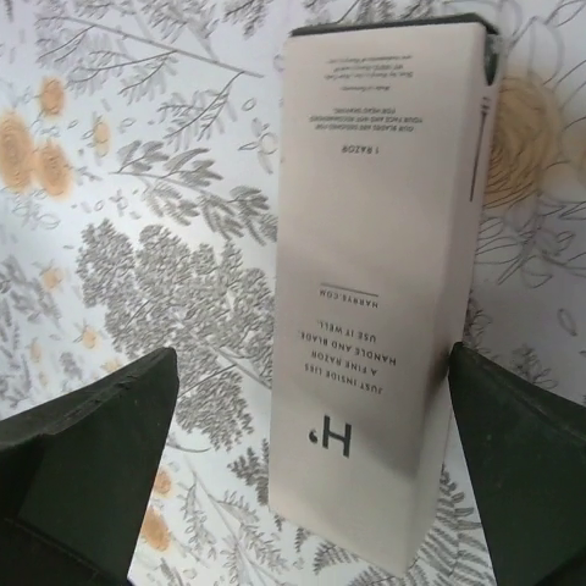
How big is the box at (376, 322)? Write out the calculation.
Real size ≈ 16.2 cm
Opposite edges: (362, 557), (395, 23)
Size in pixels = sqrt((395 - 362)^2 + (557 - 23)^2) = 535 px
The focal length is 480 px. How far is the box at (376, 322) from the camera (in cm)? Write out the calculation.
Distance from the camera = focal length * real size / size in pixels = 480 * 16.2 / 535 = 14.5 cm
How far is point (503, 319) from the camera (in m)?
0.156
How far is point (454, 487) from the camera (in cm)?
17.7
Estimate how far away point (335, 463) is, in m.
0.159
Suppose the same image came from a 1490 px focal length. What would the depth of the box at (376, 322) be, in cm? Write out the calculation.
Distance from the camera = focal length * real size / size in pixels = 1490 * 16.2 / 535 = 45.1 cm
